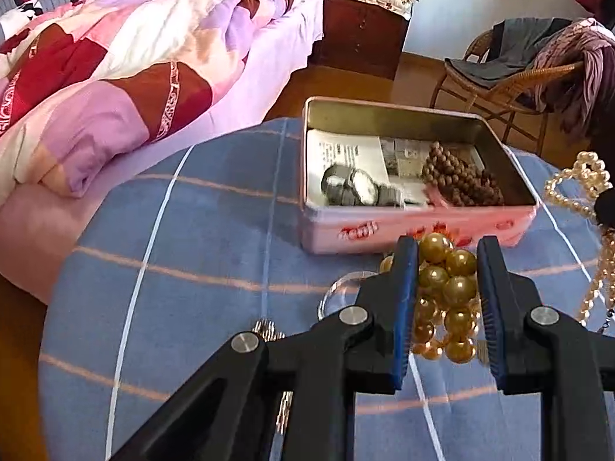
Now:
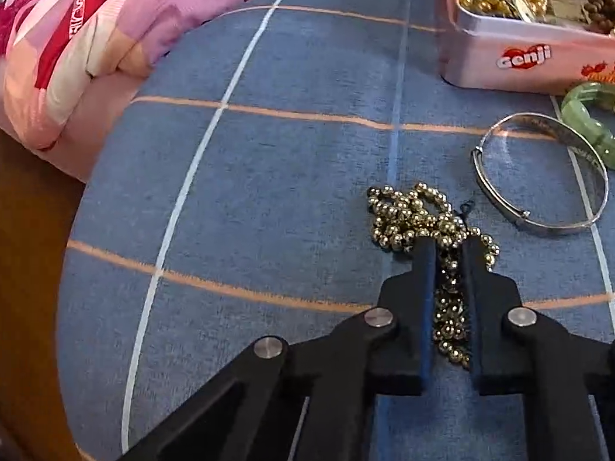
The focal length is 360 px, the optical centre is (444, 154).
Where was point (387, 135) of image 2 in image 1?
[259, 295]
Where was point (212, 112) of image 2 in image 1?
[137, 270]
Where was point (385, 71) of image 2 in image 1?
[258, 240]
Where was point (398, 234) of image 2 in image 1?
hidden
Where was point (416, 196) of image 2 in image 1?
hidden
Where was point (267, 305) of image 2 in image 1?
hidden
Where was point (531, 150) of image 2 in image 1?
hidden
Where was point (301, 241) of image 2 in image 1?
hidden
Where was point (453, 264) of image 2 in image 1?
hidden
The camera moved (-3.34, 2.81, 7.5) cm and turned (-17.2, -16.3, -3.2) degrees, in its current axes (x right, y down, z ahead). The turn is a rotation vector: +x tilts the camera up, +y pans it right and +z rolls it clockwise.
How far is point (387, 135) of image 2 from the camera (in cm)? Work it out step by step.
In image 1: (259, 295)
Lens distortion: too large to triangulate
Depth by eye ≈ 16.9 cm
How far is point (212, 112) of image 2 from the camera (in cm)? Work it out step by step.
In image 1: (137, 270)
Lens distortion: too large to triangulate
Depth by eye ≈ 15.3 cm
